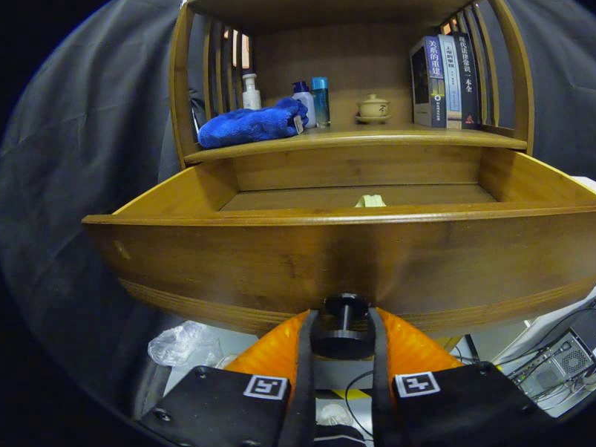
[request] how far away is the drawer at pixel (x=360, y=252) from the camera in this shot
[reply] 5.1 in
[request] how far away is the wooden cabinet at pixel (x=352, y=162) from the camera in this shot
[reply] 16.5 in
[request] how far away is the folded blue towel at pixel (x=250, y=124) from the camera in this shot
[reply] 13.9 in
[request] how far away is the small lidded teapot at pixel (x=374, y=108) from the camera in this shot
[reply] 19.3 in
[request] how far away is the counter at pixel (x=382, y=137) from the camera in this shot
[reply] 11.4 in
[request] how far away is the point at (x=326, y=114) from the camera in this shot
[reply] 21.3 in
